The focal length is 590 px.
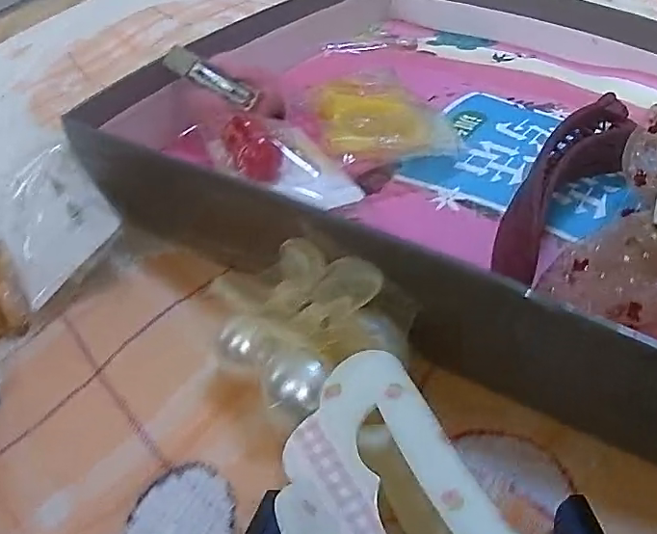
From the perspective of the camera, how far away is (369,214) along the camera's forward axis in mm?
197

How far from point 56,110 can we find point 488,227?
0.257m

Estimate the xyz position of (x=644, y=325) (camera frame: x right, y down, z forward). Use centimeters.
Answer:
(7.7, 1.3, 13.0)

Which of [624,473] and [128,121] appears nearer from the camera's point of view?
[624,473]

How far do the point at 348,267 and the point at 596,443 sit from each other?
7.3cm

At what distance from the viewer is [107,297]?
0.584ft

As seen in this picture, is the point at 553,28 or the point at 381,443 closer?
the point at 381,443

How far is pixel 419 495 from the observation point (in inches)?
3.84

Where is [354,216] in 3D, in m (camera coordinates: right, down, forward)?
(0.008, -0.017, 0.195)

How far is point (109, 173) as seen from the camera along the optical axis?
198mm

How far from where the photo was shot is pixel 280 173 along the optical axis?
0.202 meters

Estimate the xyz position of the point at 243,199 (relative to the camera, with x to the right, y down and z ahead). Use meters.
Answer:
(-0.023, -0.018, 0.156)

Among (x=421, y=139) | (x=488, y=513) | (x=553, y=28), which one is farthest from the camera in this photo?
(x=553, y=28)

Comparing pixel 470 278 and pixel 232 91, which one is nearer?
pixel 470 278

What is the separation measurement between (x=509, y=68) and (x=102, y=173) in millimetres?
202

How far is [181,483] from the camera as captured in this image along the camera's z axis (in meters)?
0.127

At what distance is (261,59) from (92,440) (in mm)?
205

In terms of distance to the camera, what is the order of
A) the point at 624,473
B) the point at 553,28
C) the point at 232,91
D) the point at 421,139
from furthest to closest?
the point at 553,28 > the point at 232,91 > the point at 421,139 > the point at 624,473

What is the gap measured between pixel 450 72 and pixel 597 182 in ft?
0.373

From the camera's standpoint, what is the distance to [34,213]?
197 mm

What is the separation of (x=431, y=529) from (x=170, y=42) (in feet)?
1.169

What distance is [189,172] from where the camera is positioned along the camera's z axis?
0.541ft

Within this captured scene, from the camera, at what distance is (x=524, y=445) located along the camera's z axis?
0.421ft
